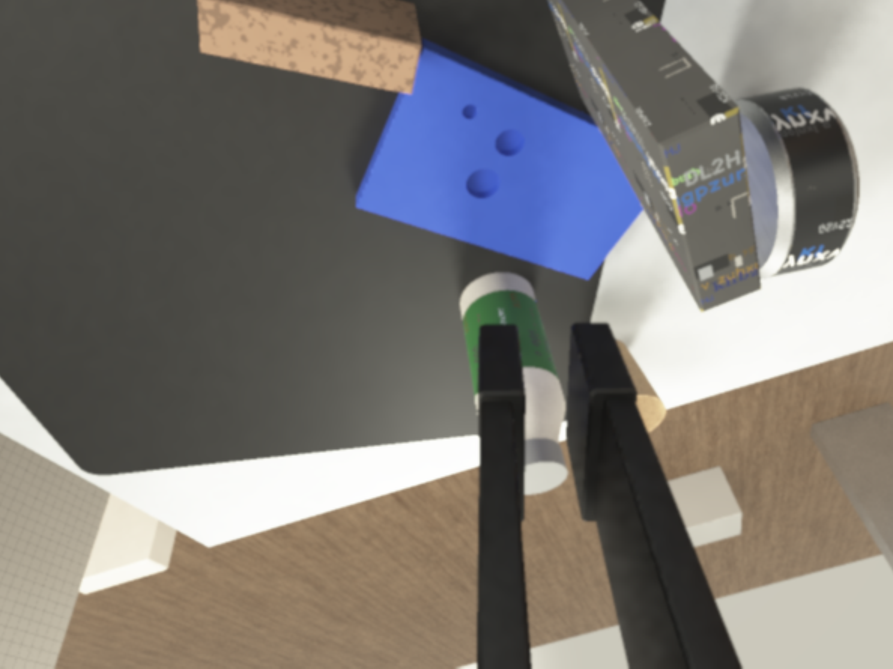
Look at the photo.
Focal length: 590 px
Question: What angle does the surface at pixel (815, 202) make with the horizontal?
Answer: 27 degrees.

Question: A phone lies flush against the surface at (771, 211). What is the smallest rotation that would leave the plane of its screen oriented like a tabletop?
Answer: 89 degrees.

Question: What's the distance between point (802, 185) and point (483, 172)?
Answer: 5.7in.

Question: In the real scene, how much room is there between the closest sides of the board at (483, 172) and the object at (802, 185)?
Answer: 0.6in.

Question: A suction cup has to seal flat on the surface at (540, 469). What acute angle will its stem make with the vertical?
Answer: 1 degree.

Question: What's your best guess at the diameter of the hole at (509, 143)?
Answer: 0.6in.

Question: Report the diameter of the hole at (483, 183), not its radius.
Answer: 0.7in.

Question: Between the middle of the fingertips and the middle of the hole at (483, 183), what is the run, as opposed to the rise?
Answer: 3.0in.

